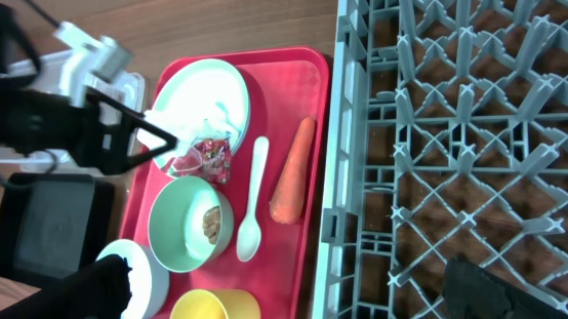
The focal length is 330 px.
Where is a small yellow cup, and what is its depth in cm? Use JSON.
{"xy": [216, 311], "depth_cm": 36.5}
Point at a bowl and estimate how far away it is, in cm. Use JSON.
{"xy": [181, 247], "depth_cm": 44.9}
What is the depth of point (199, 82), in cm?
51.8
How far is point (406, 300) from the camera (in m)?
0.325
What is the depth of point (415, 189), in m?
0.347
